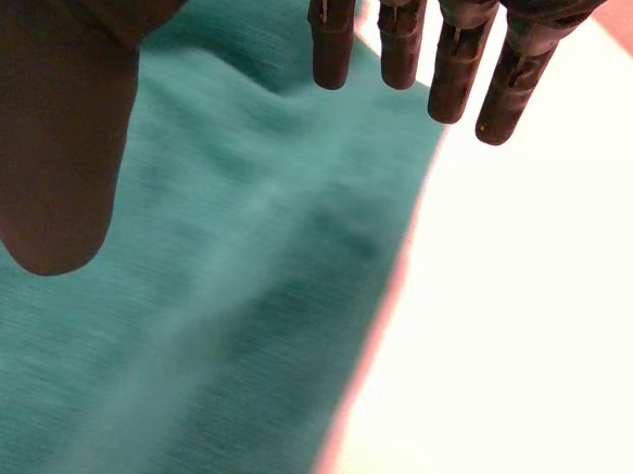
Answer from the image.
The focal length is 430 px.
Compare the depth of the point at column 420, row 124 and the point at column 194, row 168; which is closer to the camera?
Pretty sure it's the point at column 194, row 168.
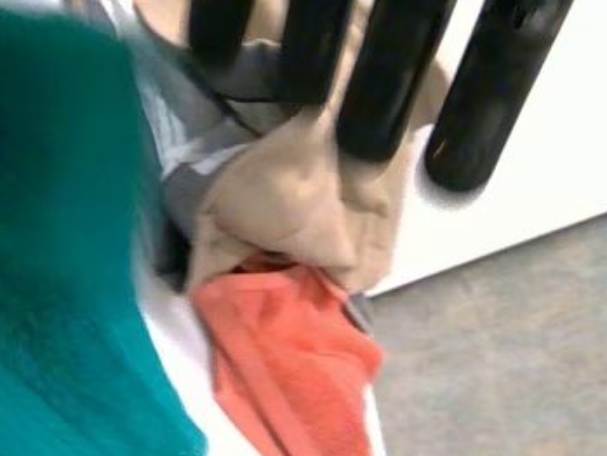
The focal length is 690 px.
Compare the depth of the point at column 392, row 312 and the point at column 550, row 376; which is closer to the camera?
Pretty sure it's the point at column 550, row 376.
